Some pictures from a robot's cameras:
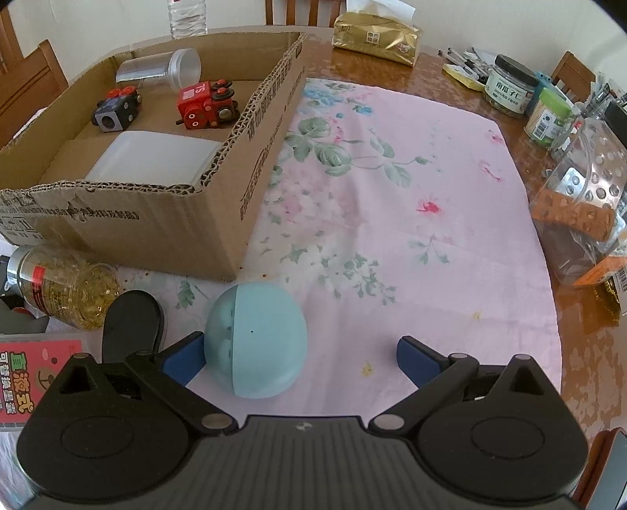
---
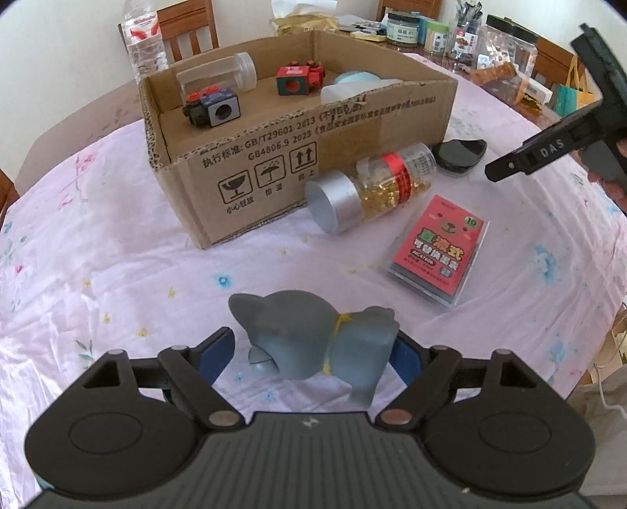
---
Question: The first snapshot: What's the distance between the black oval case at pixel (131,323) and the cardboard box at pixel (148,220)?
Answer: roughly 0.064 m

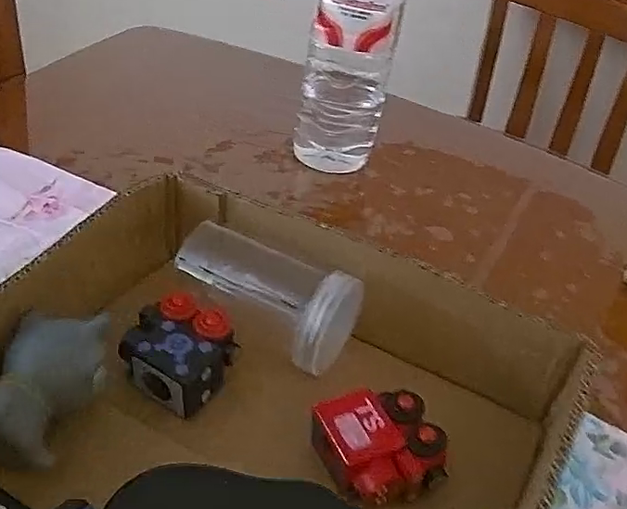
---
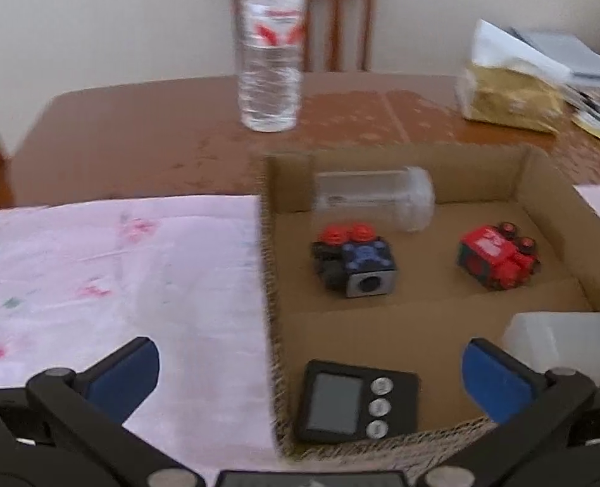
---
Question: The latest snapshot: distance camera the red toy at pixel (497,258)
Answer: Maybe 0.317 m.

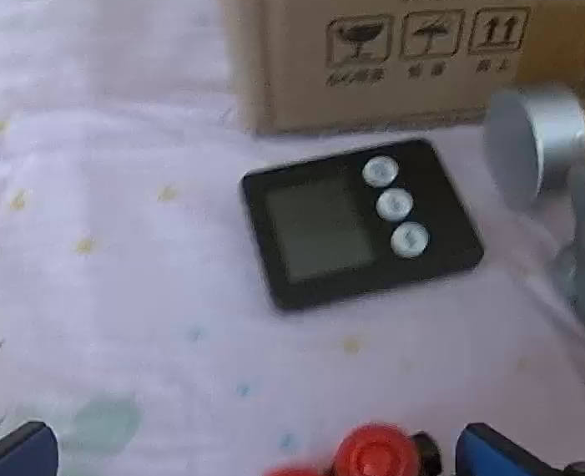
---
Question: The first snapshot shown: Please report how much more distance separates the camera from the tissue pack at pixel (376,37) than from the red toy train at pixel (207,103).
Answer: 0.125 m behind.

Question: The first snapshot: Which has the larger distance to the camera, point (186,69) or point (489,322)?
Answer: Point (186,69) lies farther out.

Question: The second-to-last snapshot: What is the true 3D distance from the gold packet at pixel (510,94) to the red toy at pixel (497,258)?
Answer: Looks like 0.307 m.

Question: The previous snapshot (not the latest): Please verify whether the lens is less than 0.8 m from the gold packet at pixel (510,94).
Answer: yep

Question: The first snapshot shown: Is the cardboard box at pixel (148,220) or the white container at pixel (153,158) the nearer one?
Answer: That would be the cardboard box.

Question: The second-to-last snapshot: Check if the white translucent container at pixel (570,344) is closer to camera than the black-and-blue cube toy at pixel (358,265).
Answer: yep

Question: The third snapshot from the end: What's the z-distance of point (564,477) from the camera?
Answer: About 0.326 m from the camera.

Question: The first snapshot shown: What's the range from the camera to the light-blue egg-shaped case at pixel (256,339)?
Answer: I'd say 0.115 m.

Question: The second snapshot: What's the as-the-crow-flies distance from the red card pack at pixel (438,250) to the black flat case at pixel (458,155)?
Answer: 0.121 m

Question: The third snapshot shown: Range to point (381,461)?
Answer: About 0.280 m.

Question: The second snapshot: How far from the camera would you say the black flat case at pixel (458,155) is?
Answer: Maybe 0.233 m.

